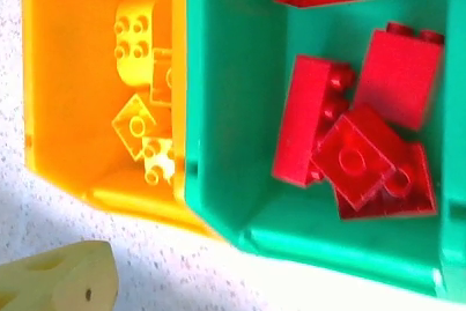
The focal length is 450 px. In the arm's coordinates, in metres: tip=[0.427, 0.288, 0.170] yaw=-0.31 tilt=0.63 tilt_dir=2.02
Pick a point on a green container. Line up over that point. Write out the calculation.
Green container: pixel (207, 44)
Going straight down, the gripper lands at: (420, 165)
Error right in the image ≈ -0.079 m
Error up in the image ≈ 0.054 m
Image right, in the arm's axes = (cos(yaw), sin(yaw)) = (cos(-0.31), sin(-0.31)) = (0.952, -0.305)
Image up, in the arm's axes = (-sin(yaw), cos(yaw)) = (0.305, 0.952)
Move = error right × image right + error up × image up = -0.079 × (0.952, -0.305) + 0.054 × (0.305, 0.952) = (-0.059, 0.076) m
Target = tip + move = (0.427, 0.288) + (-0.059, 0.076) = (0.368, 0.364) m
Distance to move = √((-0.059)² + 0.076²) = 0.096 m
Lined up to begin with (within 0.02 m)? 0.096 ≥ 0.02, so no
